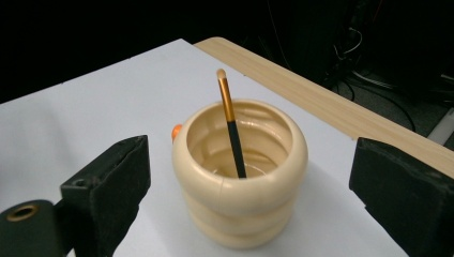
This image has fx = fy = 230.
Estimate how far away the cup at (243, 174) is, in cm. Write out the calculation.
Real size ≈ 8.9 cm
Opposite edges: (176, 174), (304, 174)
Apparent size = 304 − 176 = 128 px
Distance = focal length × real size ÷ apparent size = 230 × 8.9 ÷ 128 = 16.0 cm
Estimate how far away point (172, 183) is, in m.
0.260
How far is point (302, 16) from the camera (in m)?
1.160
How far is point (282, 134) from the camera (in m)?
0.200
